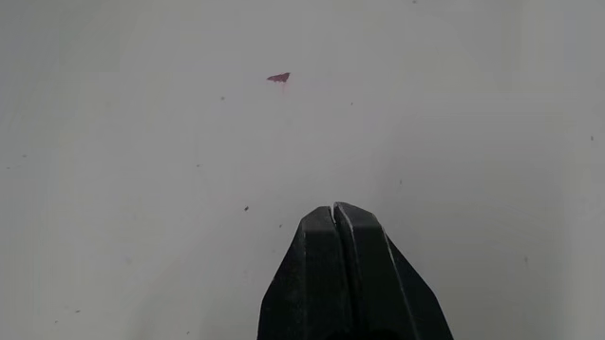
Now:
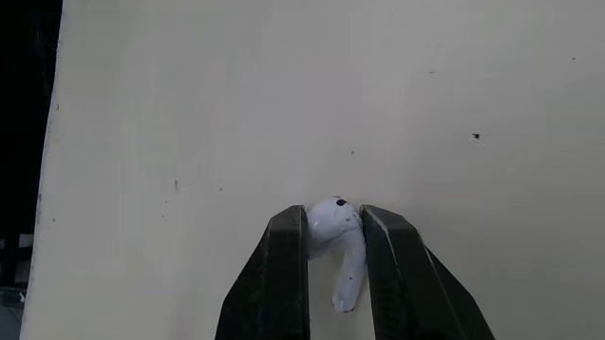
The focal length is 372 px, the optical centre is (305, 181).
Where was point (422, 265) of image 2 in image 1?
on the gripper
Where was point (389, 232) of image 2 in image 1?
on the gripper
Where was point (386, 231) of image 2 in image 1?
on the gripper
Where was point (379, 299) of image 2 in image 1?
on the gripper
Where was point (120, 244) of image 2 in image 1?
out of view
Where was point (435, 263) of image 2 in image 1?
on the gripper
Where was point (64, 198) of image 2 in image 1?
out of view
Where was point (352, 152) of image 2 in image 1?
out of view
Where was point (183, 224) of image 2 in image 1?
out of view
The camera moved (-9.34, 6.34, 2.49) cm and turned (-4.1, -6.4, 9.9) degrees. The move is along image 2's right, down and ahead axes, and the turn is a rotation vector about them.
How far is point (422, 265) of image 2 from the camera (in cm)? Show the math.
Same point in image 1: it moves with the camera, so can't triangulate
Estimated depth ≈ 7.0 cm
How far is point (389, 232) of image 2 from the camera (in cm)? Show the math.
Same point in image 1: it moves with the camera, so can't triangulate
Estimated depth ≈ 7.8 cm
